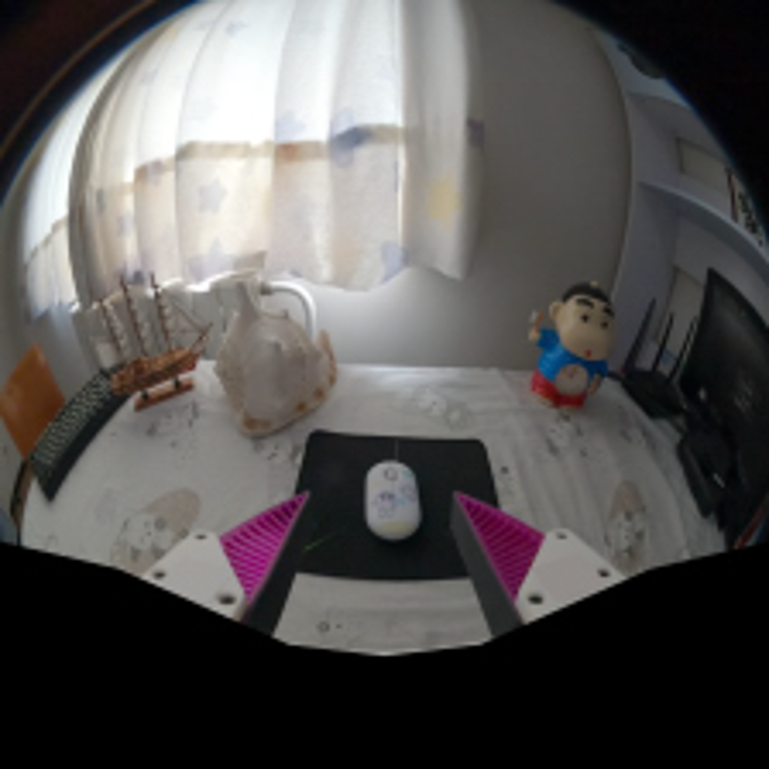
how wide is the mouse, more than 5.4 inches? Return a boolean. Answer: False
Which one is more in the foreground, the mouse or the model sailing ship? Answer: mouse
